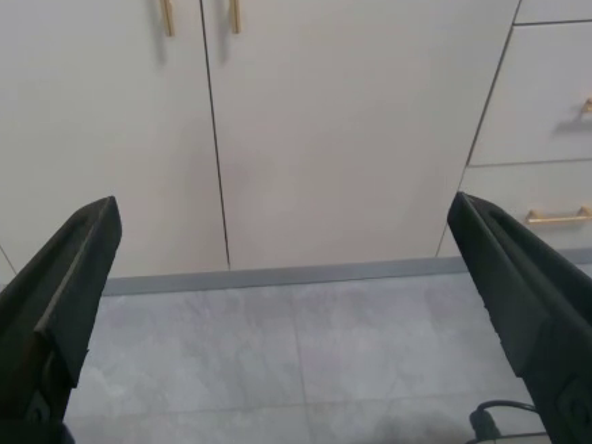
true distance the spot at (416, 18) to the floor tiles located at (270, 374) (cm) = 64.4
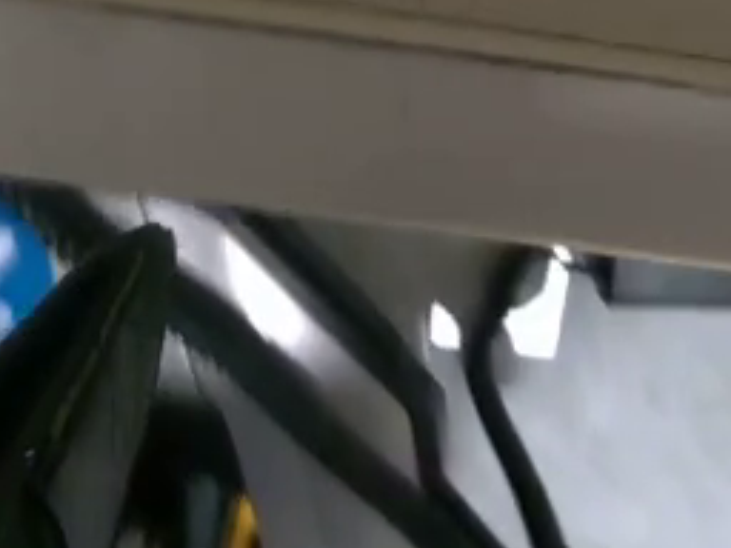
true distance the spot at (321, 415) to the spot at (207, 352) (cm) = 5.6
